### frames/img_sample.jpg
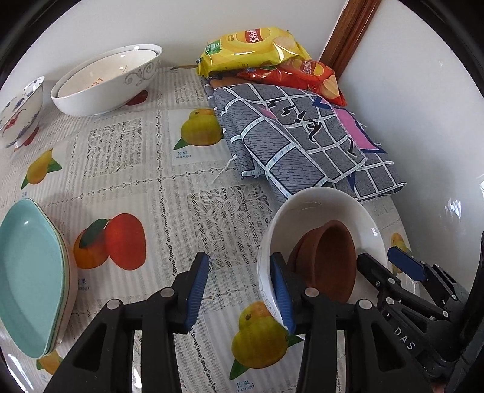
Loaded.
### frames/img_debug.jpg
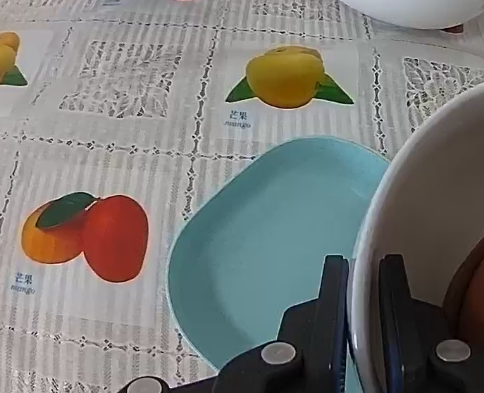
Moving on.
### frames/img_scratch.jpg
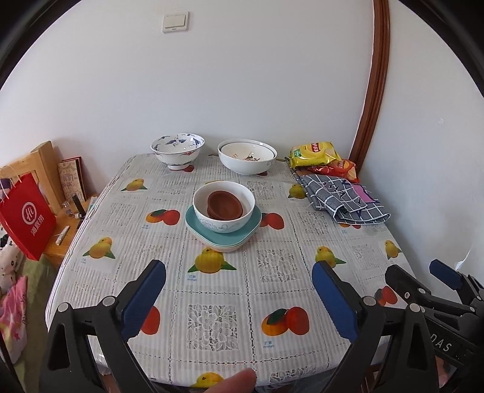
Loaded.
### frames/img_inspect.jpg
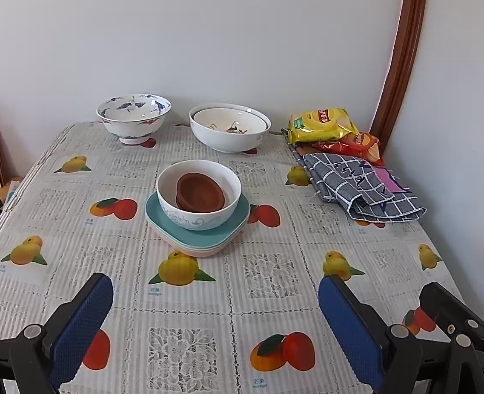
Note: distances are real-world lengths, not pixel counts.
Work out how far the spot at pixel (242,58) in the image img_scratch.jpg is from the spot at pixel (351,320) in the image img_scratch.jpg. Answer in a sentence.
It's about 71.2 cm.

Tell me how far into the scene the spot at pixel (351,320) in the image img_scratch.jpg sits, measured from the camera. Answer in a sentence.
I'd estimate 6.1 cm.

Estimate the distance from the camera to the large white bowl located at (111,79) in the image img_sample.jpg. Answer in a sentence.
It's 13.8 cm away.

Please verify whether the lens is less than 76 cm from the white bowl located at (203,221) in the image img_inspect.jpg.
Yep.

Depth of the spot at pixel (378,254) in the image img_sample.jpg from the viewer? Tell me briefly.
Looks like 13.1 cm.

